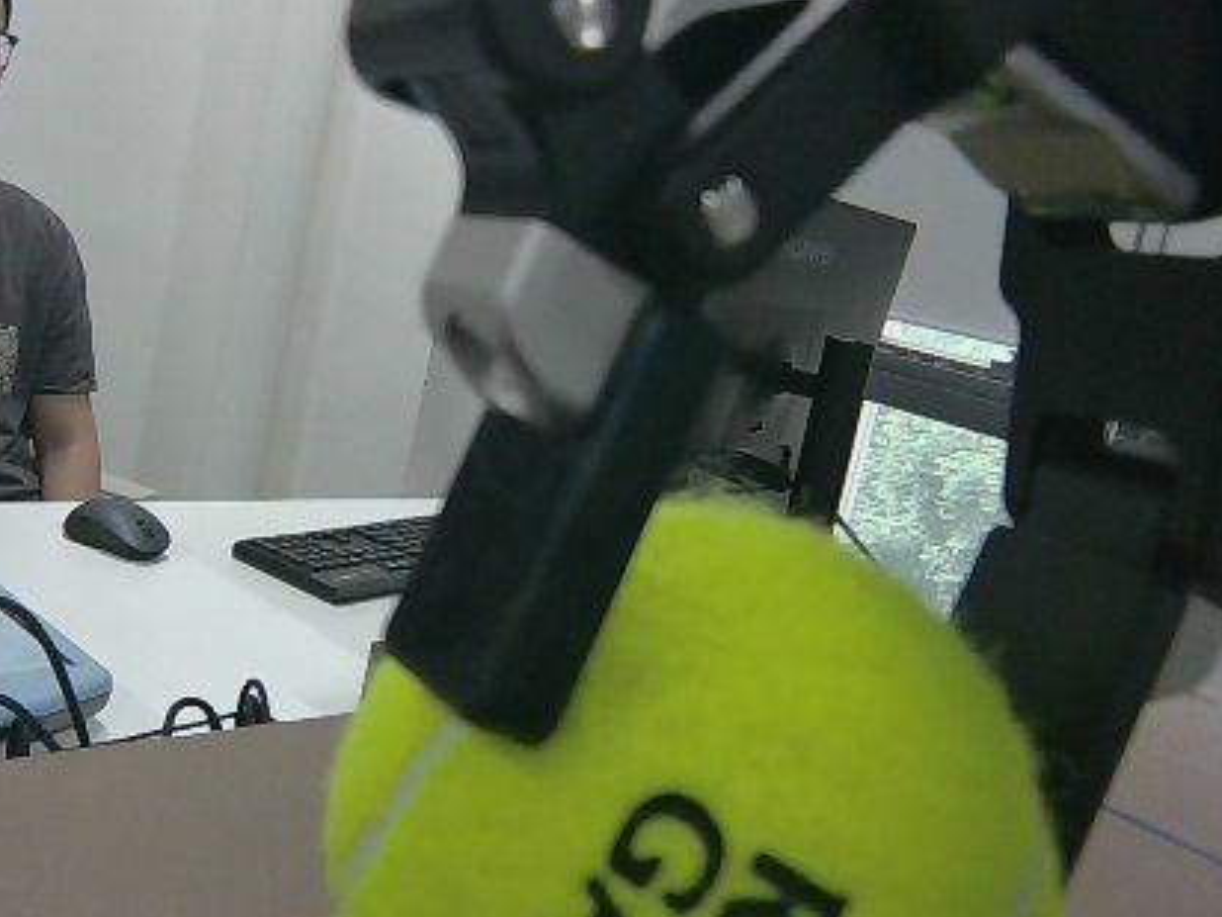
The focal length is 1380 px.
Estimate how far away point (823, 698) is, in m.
0.11
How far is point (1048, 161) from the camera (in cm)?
14.1
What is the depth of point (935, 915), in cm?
11.0
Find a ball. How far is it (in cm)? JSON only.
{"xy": [763, 894], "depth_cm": 10.9}
